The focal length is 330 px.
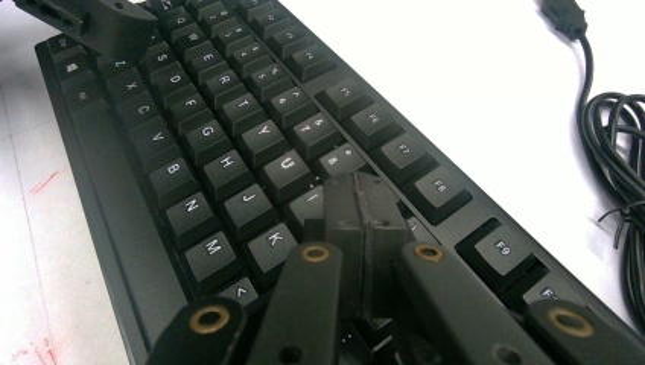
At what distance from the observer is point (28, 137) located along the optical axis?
0.535 feet

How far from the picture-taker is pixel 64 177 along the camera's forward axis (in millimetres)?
150

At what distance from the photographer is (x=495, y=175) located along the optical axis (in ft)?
0.472

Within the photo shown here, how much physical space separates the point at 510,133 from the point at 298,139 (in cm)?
10.1

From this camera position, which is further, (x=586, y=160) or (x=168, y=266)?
(x=586, y=160)

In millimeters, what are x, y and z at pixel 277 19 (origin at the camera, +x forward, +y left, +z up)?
(174, 23, 87)

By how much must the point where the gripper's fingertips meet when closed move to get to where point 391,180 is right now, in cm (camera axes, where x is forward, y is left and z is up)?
(1.2, -1.8, 0.9)

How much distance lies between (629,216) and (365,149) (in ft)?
0.340

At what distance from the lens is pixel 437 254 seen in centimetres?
6.8

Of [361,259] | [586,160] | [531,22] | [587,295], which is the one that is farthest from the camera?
[531,22]

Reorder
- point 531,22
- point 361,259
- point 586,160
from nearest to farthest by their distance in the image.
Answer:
1. point 361,259
2. point 586,160
3. point 531,22

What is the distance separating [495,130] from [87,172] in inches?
7.12

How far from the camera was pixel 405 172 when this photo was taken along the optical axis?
0.121m

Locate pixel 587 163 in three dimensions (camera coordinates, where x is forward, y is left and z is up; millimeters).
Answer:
(146, -119, 9)

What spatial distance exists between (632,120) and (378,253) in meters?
0.155

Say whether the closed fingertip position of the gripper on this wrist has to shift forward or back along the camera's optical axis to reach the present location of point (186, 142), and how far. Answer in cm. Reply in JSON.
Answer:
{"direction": "forward", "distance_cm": 2.2}

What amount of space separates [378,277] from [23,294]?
0.446ft

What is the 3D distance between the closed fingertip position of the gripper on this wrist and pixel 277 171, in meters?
0.030

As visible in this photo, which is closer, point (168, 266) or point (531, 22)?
point (168, 266)

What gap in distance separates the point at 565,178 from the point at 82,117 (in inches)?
8.40

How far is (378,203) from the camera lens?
8.3cm

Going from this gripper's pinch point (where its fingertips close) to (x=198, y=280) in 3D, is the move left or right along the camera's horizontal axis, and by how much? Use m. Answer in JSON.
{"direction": "left", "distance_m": 0.048}

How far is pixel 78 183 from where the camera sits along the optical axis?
133mm

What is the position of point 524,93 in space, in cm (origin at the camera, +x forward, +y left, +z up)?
(16.8, -10.4, 4.6)

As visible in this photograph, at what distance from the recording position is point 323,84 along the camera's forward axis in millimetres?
151

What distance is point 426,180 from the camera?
11.8cm
